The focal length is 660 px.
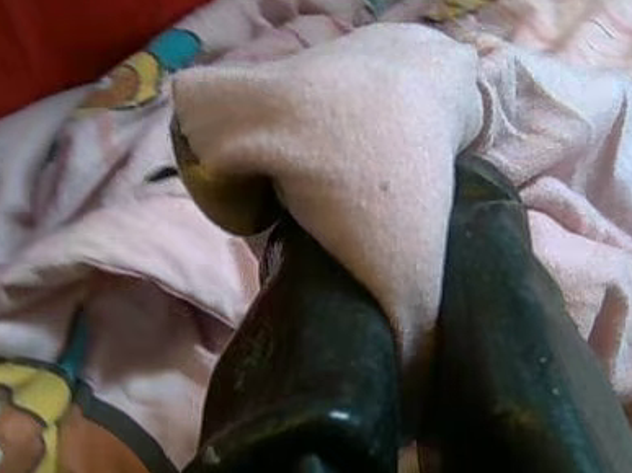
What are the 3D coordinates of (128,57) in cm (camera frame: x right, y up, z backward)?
(-13.3, 12.6, -48.3)

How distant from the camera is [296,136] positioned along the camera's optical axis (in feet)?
0.21

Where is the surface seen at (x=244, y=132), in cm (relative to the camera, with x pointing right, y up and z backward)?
(-0.7, 1.0, -6.8)

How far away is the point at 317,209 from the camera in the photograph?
0.201 feet

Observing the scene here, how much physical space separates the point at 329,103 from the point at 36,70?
41.6cm

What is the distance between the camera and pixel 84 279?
0.29m

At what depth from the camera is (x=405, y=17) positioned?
58.2cm

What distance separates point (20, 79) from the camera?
0.43 metres

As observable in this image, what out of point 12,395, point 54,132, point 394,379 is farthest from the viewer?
point 54,132

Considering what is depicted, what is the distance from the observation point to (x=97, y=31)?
1.453 ft

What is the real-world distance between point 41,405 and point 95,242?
2.84 inches

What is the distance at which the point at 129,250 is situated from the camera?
290mm

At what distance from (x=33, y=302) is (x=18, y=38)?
19.5 cm

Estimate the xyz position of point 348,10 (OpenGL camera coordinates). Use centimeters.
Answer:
(3.0, 20.3, -59.9)

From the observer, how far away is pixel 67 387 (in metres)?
0.29

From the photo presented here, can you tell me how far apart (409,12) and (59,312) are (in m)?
0.43

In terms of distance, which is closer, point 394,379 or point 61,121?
point 394,379

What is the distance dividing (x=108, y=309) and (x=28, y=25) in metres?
0.20

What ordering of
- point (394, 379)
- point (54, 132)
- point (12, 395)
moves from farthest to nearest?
point (54, 132) > point (12, 395) > point (394, 379)

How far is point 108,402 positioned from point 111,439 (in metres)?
0.02

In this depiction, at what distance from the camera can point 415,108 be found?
0.215 ft

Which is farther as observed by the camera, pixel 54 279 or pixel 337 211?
pixel 54 279

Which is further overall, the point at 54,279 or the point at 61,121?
the point at 61,121
